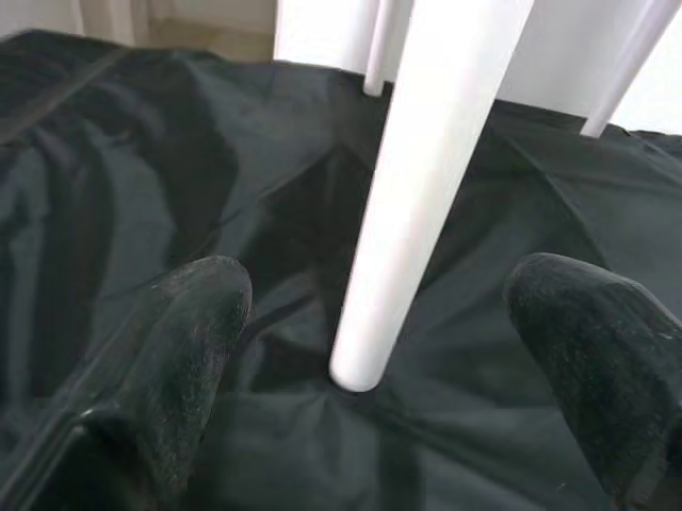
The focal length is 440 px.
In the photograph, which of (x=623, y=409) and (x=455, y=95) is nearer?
(x=623, y=409)

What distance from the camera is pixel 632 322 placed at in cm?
6.7

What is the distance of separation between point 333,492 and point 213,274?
121 mm

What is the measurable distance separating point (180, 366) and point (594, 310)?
6.7 cm

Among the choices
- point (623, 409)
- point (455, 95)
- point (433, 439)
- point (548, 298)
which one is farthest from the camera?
point (433, 439)

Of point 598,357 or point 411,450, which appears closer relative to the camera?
point 598,357

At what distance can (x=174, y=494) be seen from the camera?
0.07 meters

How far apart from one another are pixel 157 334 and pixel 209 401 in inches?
0.73

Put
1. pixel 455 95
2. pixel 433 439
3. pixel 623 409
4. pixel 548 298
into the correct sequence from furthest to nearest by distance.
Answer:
pixel 433 439
pixel 455 95
pixel 548 298
pixel 623 409

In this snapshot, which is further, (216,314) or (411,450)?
(411,450)

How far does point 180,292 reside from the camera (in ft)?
0.25

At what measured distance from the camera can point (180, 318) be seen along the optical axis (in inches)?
2.75

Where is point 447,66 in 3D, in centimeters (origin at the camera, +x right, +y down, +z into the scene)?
(3.3, -6.0, 13.7)

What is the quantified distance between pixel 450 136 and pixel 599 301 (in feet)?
0.30

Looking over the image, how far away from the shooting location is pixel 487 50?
0.439 ft

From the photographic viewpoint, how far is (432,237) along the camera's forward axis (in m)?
0.18

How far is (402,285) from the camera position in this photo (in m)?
0.18

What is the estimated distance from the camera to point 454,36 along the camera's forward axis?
13.2 cm

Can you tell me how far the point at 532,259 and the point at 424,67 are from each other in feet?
0.25

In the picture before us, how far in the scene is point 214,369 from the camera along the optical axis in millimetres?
77

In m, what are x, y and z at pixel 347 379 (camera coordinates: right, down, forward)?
(0.003, 0.057, 0.198)

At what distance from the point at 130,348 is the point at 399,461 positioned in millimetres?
147

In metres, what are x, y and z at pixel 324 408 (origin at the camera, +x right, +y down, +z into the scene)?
(-0.008, 0.068, 0.191)
